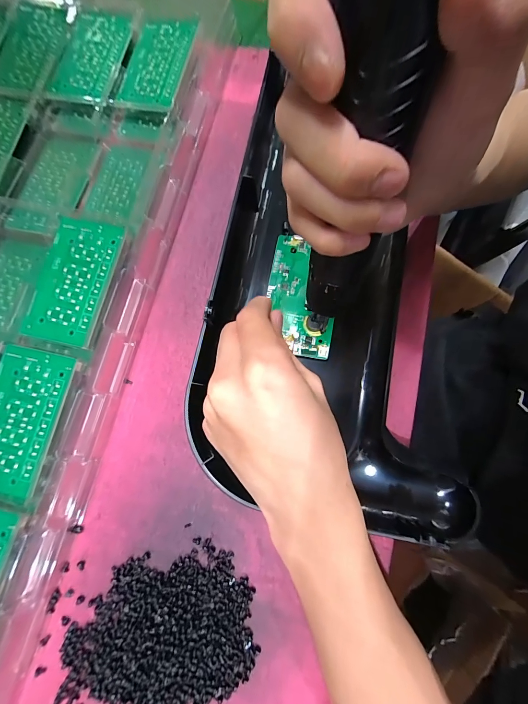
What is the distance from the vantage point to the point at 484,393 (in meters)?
0.354

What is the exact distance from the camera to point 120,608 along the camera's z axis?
216 millimetres

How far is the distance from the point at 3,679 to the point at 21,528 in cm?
10.0

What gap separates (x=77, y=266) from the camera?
0.911 ft

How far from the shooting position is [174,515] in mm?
236

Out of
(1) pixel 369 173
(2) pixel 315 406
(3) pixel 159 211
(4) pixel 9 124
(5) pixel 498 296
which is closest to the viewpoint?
(1) pixel 369 173

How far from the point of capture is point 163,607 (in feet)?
0.687

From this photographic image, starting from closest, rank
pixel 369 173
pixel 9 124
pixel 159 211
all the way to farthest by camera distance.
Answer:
pixel 369 173, pixel 159 211, pixel 9 124

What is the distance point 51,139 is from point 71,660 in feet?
1.478

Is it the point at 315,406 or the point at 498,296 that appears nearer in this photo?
the point at 315,406

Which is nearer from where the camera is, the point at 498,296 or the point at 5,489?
the point at 5,489

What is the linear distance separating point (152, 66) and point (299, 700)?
0.547 m

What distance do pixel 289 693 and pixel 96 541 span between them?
175mm

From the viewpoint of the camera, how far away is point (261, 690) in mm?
194

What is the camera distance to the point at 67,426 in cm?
24.2

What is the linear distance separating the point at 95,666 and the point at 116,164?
1.349ft

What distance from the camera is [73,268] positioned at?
0.909 ft

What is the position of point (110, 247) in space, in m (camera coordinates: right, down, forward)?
(-0.127, -0.084, 0.280)

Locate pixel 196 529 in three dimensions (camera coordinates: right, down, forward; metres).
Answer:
(-0.050, 0.137, 0.231)

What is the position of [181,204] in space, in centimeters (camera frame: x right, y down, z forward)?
(-7.5, -13.5, 31.1)

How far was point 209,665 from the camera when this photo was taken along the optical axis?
19.8cm

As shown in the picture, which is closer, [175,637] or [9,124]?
[175,637]

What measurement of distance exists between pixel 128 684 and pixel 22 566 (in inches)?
4.26
